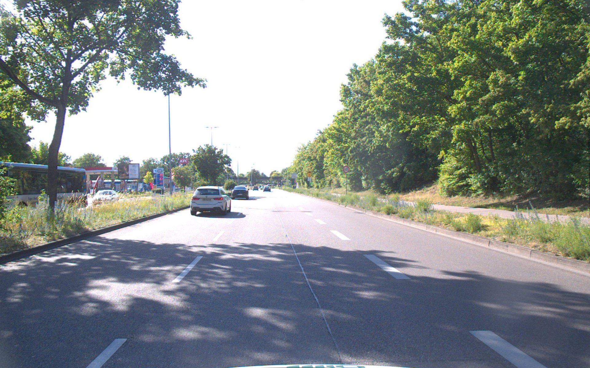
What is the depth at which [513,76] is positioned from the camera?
1948cm

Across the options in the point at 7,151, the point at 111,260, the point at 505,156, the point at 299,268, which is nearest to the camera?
the point at 299,268

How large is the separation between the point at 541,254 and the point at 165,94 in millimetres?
13888

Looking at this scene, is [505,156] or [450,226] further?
[505,156]

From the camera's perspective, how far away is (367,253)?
1124 cm

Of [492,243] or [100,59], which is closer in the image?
[492,243]

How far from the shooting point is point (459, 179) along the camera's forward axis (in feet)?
96.6

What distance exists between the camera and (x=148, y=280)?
7979 millimetres

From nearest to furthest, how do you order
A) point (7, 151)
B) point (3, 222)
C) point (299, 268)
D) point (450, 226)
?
point (299, 268)
point (3, 222)
point (450, 226)
point (7, 151)

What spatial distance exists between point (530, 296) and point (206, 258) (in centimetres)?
624

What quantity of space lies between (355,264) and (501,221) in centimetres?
703

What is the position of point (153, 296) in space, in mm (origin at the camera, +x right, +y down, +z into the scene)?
(-2032, 1523, 6881)

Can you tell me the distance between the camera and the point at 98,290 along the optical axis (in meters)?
7.36

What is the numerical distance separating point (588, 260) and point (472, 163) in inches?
742

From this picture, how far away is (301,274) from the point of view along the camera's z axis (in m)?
8.53

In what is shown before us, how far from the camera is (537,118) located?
667 inches

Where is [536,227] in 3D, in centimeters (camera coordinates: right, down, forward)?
(542, 102, 1137)

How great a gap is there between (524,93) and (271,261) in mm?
12420

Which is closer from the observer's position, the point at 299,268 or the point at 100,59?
the point at 299,268

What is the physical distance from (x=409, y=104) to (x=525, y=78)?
5.81 meters

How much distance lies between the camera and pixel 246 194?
52.7m

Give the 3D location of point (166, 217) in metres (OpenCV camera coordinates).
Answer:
(-6.33, 1.64, 23.57)

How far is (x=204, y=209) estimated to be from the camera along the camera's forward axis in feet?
79.8
